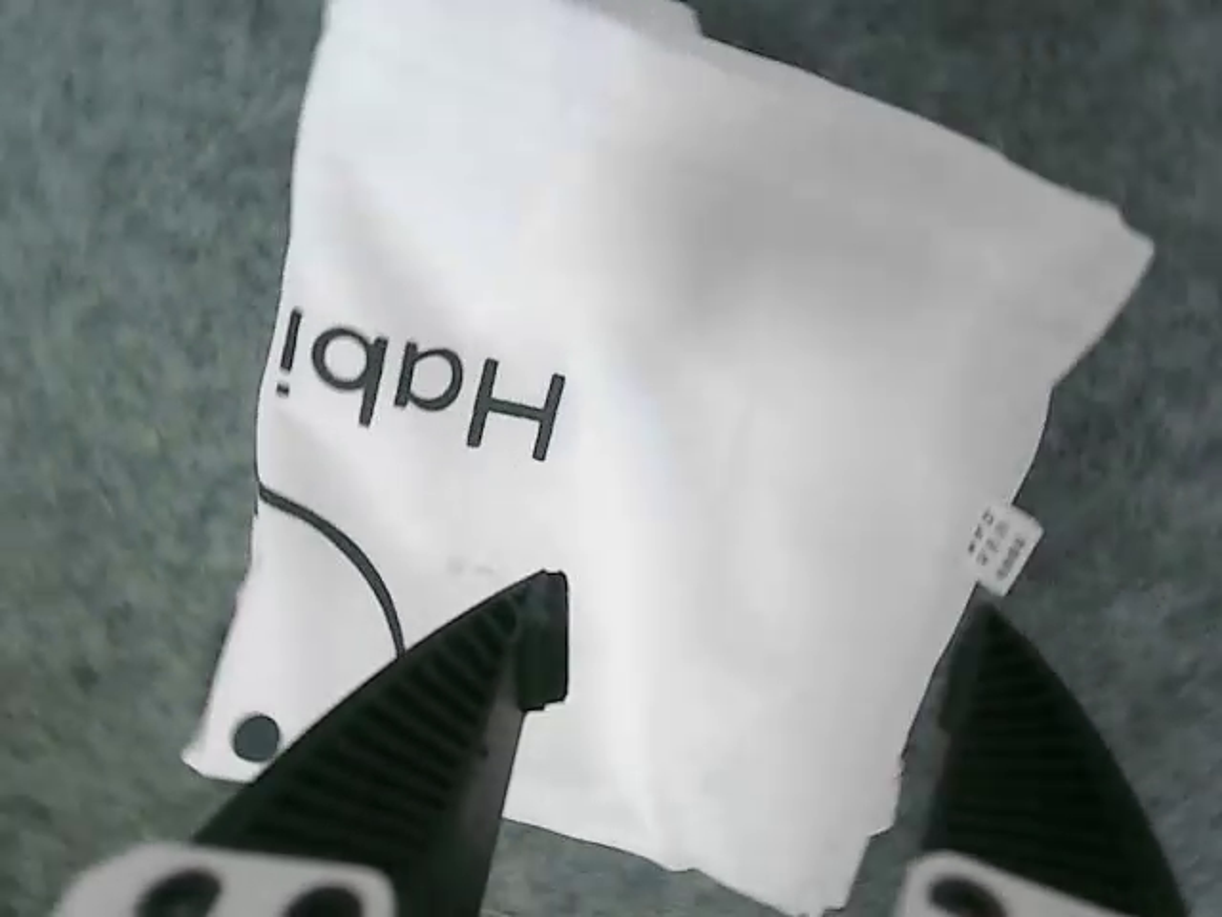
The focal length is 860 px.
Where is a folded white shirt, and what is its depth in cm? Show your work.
Position in the image: (726, 384)
Edge pixels: (573, 834), (756, 55)
Span in pixels = √((756 − 573)² + (834 − 55)²) = 800 px
Actual span ≈ 18.1 cm
Depth = focal length × actual span / span in pixels = 860 × 18.1 / 800 = 19.5 cm
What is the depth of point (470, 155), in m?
0.174
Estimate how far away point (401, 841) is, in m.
0.083
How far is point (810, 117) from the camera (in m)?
0.169
